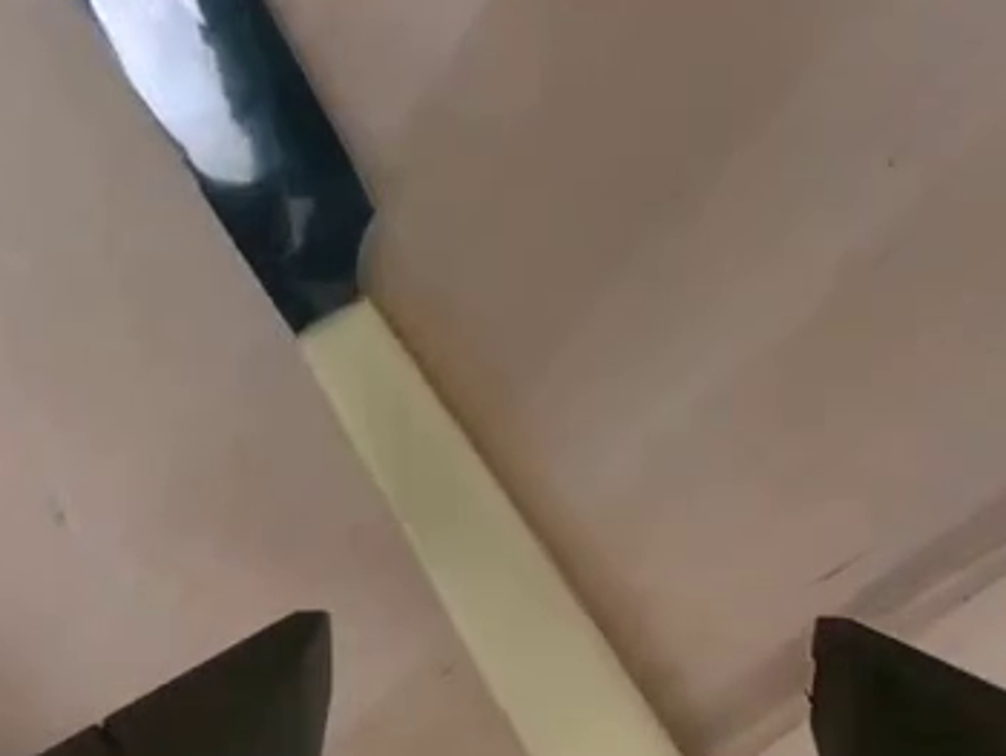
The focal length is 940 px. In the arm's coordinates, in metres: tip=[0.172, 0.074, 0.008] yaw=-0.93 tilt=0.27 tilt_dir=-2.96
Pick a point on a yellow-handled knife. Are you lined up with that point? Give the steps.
Yellow-handled knife: pixel (490, 605)
Where the gripper would land: (592, 540)
Offset right in the image ~ -0.013 m
Offset up in the image ~ -0.008 m
Image right, in the arm's axes = (cos(yaw), sin(yaw)) = (cos(-0.93), sin(-0.93)) = (0.598, -0.802)
Image up, in the arm's axes = (-sin(yaw), cos(yaw)) = (0.802, 0.598)
Move = offset right * image right + offset up * image up = -0.013 * (0.598, -0.802) + (-0.008) * (0.802, 0.598) = (-0.014, 0.006) m
New position = tip + move = (0.172, 0.074) + (-0.014, 0.006) = (0.158, 0.080) m
Length of the move = sqrt((-0.014)**2 + 0.006**2) = 0.015 m
Lined up (within 0.02 m)? 0.015 < 0.02, so yes
